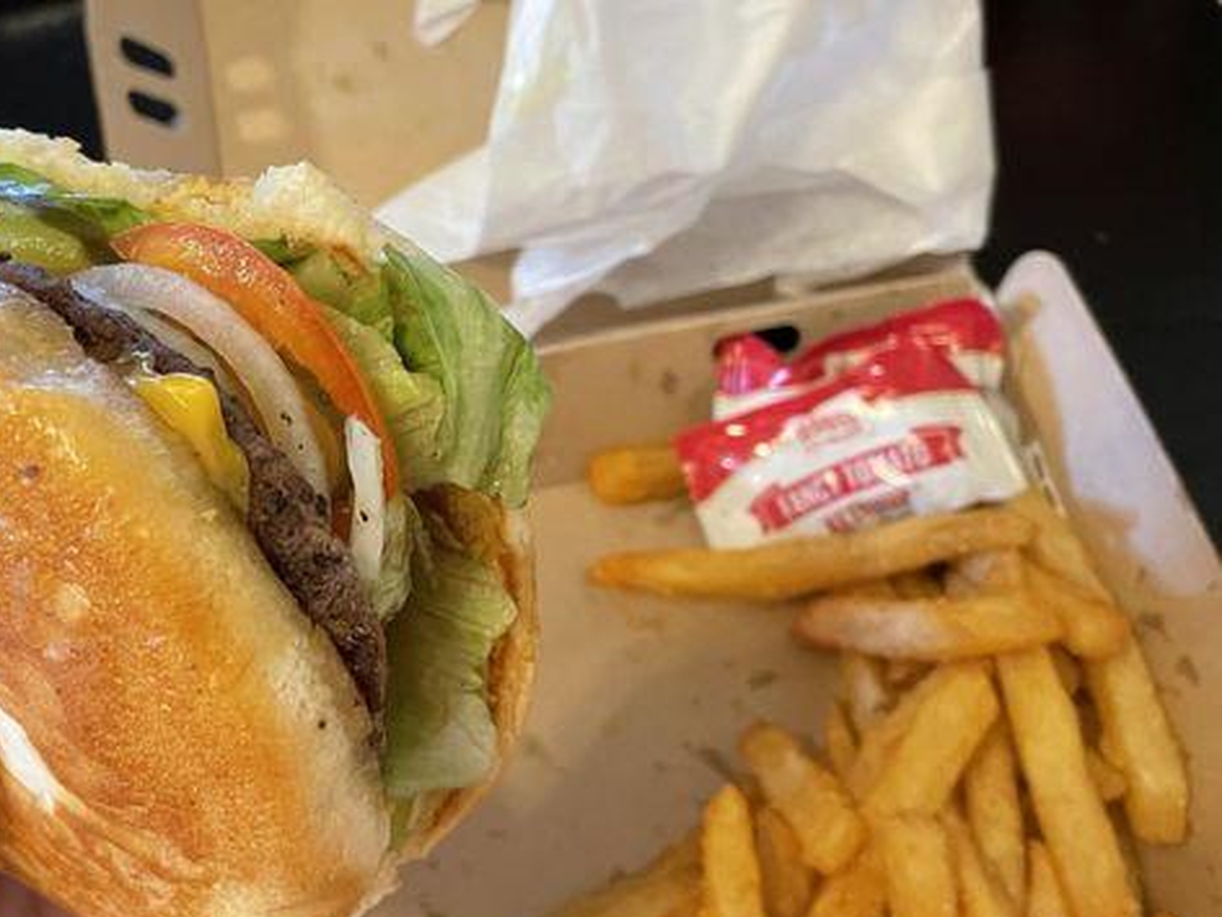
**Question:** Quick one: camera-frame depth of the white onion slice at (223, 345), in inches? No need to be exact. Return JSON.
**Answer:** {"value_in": 14}

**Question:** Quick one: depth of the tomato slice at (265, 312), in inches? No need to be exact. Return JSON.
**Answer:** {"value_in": 14}

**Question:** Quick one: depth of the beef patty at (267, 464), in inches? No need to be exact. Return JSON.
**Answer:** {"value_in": 13}

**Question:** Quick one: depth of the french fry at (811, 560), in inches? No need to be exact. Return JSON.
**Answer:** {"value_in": 19}

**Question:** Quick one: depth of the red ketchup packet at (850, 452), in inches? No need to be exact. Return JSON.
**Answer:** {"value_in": 20}

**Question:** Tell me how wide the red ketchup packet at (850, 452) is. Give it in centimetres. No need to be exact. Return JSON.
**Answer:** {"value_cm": 4}

